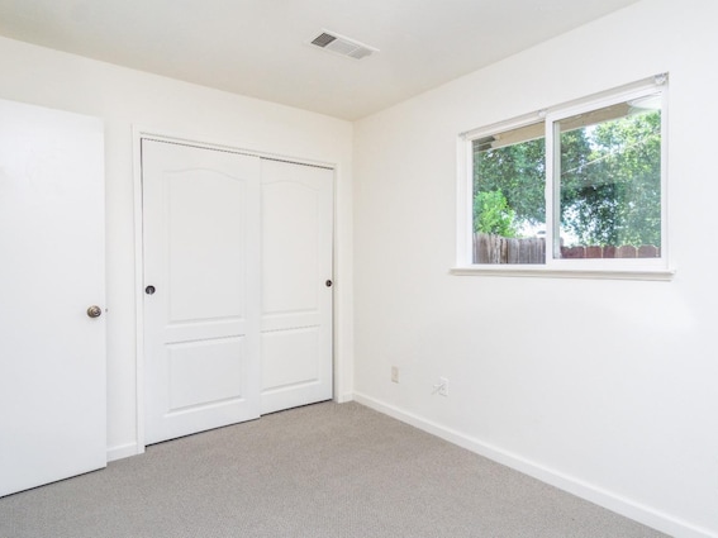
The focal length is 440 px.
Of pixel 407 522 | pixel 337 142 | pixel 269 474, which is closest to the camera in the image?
pixel 407 522

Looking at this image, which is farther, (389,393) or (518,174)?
(389,393)

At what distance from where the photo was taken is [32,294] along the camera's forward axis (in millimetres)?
2282

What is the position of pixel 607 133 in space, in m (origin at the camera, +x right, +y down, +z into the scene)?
(1.25, -0.68, 2.21)

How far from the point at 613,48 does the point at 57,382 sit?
330cm

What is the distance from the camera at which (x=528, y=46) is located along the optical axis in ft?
7.95

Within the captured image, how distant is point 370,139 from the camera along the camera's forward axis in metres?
3.59

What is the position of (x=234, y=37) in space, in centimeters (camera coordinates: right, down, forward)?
(-67, -125, 235)

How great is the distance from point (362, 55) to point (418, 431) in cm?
247

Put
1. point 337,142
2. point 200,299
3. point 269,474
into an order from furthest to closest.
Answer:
1. point 337,142
2. point 200,299
3. point 269,474

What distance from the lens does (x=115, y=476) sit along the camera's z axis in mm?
2418

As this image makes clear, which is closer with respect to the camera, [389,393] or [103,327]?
[103,327]

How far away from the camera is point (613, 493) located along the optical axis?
6.92ft

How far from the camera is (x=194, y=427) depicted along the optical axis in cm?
300

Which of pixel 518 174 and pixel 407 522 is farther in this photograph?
pixel 518 174

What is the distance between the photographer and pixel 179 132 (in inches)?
115

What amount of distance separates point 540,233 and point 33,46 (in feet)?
9.89

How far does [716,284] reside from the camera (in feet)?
5.85

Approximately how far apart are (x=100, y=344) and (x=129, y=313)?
29 cm

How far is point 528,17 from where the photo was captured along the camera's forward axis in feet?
7.03

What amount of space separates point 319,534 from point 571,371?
1467mm

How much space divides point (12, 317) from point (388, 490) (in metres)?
2.12

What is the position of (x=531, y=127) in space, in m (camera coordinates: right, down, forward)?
(1.01, -0.83, 2.56)
